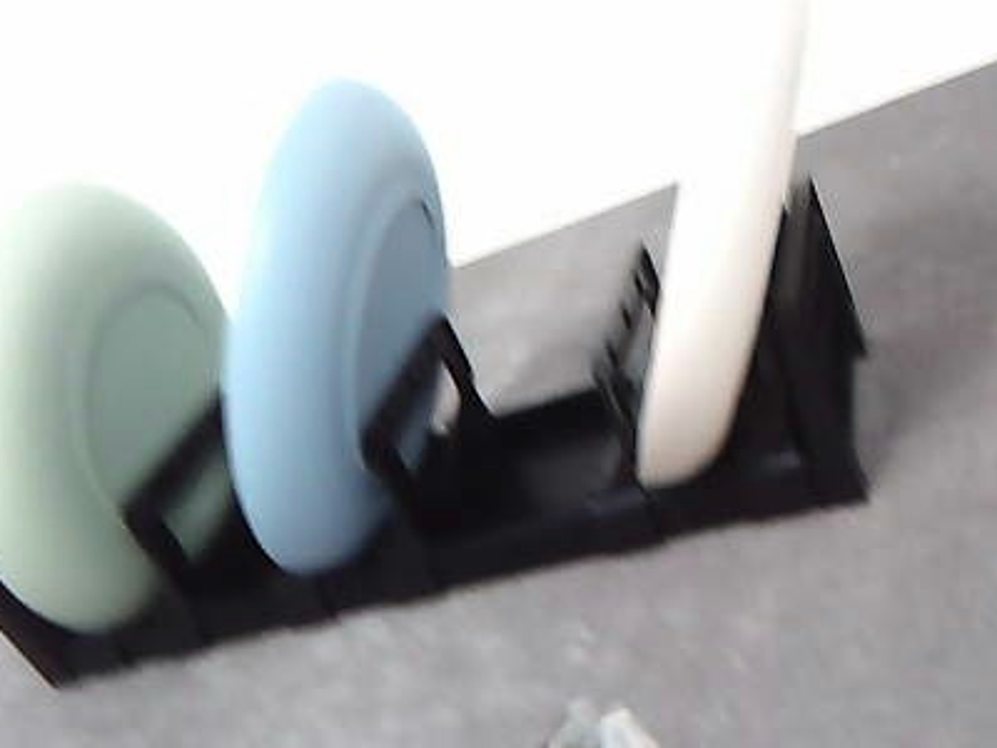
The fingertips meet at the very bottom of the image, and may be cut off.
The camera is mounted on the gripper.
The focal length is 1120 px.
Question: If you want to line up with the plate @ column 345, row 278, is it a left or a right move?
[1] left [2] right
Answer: [1]

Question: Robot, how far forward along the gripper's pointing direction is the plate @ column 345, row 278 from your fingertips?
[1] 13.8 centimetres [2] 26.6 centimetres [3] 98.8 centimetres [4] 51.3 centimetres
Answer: [2]

